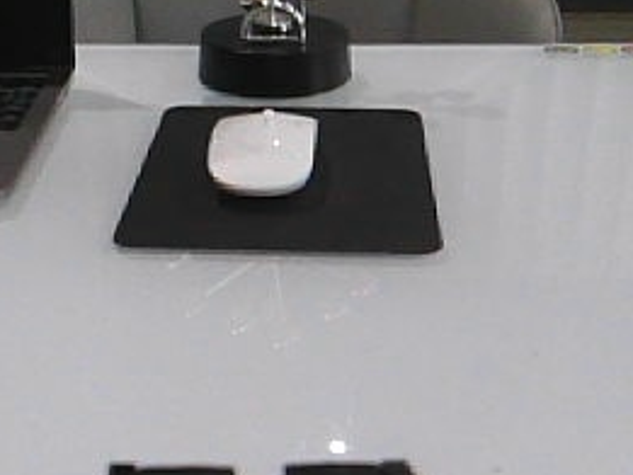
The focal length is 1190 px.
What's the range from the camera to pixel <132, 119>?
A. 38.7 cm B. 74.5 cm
B

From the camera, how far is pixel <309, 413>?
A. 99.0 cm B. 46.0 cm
B

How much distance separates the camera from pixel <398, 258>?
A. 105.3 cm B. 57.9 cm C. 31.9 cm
B

